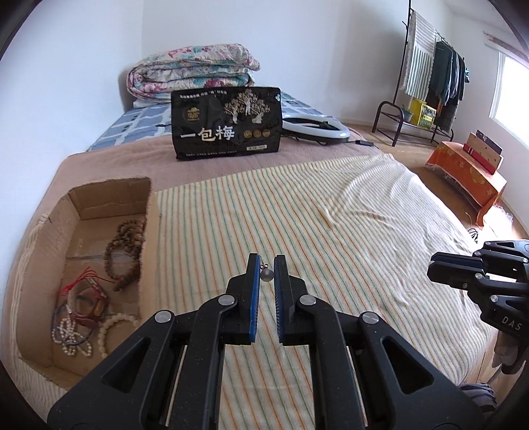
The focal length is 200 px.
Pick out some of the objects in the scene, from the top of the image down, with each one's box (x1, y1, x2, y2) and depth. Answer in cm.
floral folded quilt: [127, 44, 260, 103]; 78.6 cm
black snack bag: [171, 87, 282, 159]; 38.4 cm
yellow box: [409, 98, 436, 130]; 152.1 cm
white ring light: [283, 113, 350, 141]; 52.4 cm
brown wooden bead bracelet: [103, 218, 145, 291]; 22.0 cm

